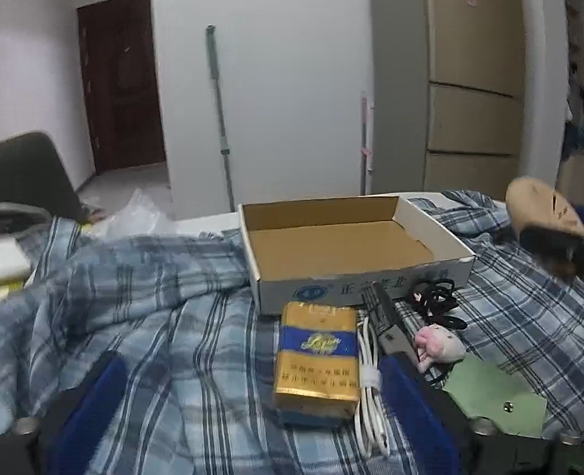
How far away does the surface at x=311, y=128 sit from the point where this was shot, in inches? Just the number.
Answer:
58.2
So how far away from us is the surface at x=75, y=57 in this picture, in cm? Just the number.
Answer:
290.4
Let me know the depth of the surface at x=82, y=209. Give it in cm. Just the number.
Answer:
90.1
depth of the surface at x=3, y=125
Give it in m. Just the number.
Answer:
1.655
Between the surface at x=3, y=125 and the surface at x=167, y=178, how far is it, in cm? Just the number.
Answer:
186.5
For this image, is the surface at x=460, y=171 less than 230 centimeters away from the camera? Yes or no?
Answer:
yes
